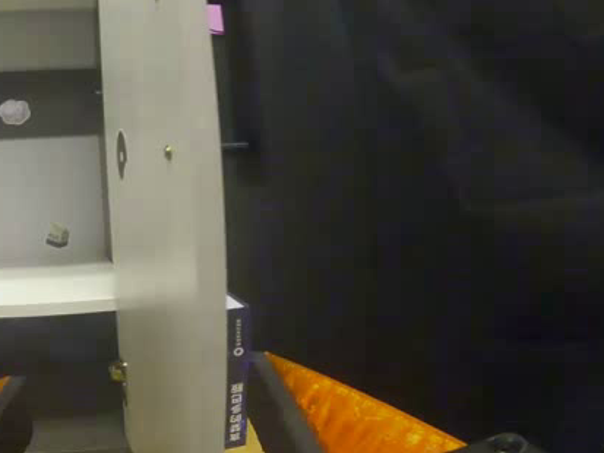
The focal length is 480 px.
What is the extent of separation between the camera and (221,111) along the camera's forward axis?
1.070 metres

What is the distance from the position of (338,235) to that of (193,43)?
3.533 feet

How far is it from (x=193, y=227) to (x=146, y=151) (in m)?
0.106

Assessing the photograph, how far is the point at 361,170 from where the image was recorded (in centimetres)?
130.2

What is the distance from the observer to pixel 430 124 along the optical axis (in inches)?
46.00

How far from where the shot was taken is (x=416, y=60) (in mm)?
1160

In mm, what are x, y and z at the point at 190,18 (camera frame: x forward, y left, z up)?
(220, 52, 124)

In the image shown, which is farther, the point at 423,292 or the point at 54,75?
the point at 423,292

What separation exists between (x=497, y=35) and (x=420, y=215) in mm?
545

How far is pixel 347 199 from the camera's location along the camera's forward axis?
1283 millimetres

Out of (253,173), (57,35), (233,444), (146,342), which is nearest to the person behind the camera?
(146,342)

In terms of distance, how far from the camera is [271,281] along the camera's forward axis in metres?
1.192

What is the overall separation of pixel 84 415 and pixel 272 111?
2.907ft

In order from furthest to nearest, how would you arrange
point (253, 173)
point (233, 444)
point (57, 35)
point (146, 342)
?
point (253, 173), point (233, 444), point (57, 35), point (146, 342)

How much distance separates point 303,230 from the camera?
122.0 cm

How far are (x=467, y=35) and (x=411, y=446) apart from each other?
116.4 cm

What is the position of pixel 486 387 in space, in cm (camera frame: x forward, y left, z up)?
(110.7, -52.1, -47.0)

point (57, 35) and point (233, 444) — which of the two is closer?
point (57, 35)

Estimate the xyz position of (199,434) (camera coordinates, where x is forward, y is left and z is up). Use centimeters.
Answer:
(26.3, 5.1, -14.8)

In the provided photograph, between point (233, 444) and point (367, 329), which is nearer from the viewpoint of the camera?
point (233, 444)

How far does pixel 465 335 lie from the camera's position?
1.156m

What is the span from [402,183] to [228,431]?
31.95 inches

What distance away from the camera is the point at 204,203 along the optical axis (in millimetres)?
235
